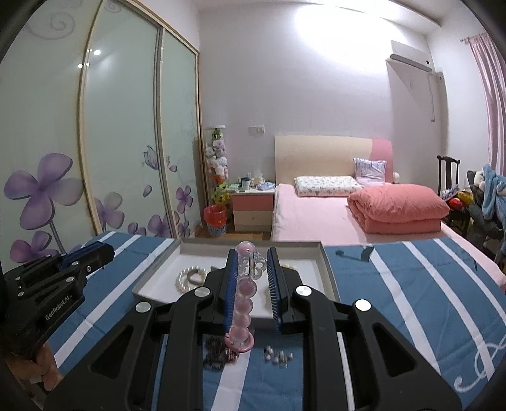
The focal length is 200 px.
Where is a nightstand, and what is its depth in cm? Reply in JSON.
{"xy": [252, 206], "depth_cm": 207.0}
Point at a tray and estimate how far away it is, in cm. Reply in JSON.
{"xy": [155, 287], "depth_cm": 31.9}
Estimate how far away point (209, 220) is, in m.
2.065
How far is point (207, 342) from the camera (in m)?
0.209
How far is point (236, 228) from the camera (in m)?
2.181
